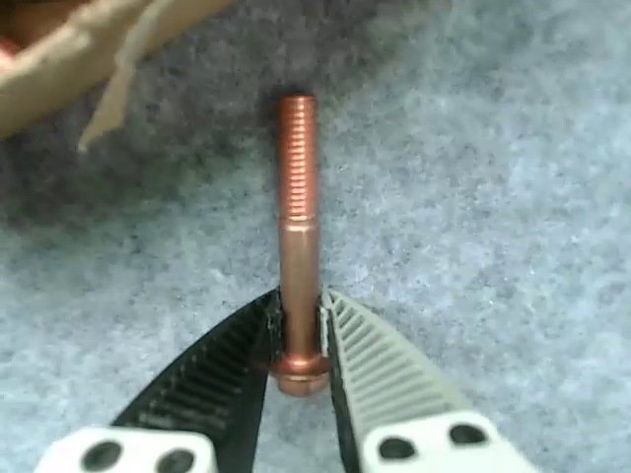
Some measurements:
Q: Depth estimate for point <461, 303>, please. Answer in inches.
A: 4.7
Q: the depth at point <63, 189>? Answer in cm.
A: 11.1
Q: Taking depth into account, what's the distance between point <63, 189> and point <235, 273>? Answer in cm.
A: 4.7
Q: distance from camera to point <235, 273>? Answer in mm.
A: 118
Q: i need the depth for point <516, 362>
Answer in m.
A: 0.125
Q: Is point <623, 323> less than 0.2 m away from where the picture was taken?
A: Yes.
